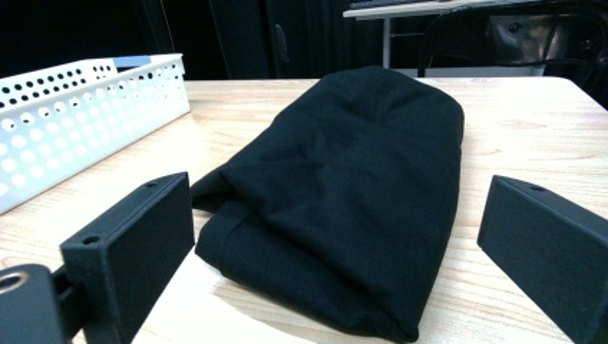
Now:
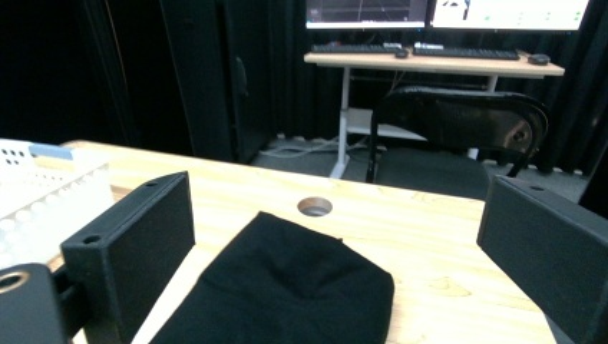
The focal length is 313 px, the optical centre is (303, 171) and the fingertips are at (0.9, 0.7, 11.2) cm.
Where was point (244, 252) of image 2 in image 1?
[316, 95]
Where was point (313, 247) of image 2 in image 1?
[381, 79]
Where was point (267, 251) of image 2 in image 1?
[338, 90]
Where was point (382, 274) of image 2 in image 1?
[450, 98]
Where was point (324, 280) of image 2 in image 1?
[393, 105]
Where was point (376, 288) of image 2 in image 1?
[446, 106]
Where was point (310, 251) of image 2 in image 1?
[380, 83]
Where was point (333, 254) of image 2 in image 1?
[402, 83]
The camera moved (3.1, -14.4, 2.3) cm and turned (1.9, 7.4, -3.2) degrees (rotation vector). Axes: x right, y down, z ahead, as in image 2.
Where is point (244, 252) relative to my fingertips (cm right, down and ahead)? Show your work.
In image 1: (316, 95)
Lens distortion: small
Corrected for the turn = (316, 95) rotated by (-1.9, -7.4, 3.2) degrees = (279, 105)
Shift in y = 105 − 252 = -147 px
Pixels from centre = 105 − 171 = -66 px
Depth = (focal length × move down − pixels from centre × move ahead) / shift = (313 × (-14.4) − (-66) × 2.3) / (-147) = (-4507.2 − (-151.8)) / (-147) = -4355.4 / (-147) = 29.6 cm
Right of the camera = (x − centre x) × depth / focal length = (244 − 303) × 29.6 / 313 = -5.6 cm
Down from the camera = (y − centre y) × depth / focal length = (252 − 171) × 29.6 / 313 = 7.7 cm
Offset = (right, down, depth) − fingertips = (-5.6, 7.7, 29.6) − (0.9, 0.7, 11.2) = (-6.5, 7.0, 18.4) cm
Between the fingers? no
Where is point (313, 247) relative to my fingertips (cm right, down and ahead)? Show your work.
In image 1: (381, 79)
Lens distortion: small
Corrected for the turn = (381, 79) rotated by (-1.9, -7.4, 3.2) degrees = (343, 95)
Shift in y = 95 − 247 = -152 px
Pixels from centre = 95 − 171 = -76 px
Depth = (focal length × move down − pixels from centre × move ahead) / shift = (313 × (-14.4) − (-76) × 2.3) / (-152) = (-4507.2 − (-174.8)) / (-152) = -4332.4 / (-152) = 28.5 cm
Right of the camera = (x − centre x) × depth / focal length = (313 − 303) × 28.5 / 313 = 0.9 cm
Down from the camera = (y − centre y) × depth / focal length = (247 − 171) × 28.5 / 313 = 6.9 cm
Offset = (right, down, depth) − fingertips = (0.9, 6.9, 28.5) − (0.9, 0.7, 11.2) = (0.0, 6.2, 17.3) cm
Between the fingers? no
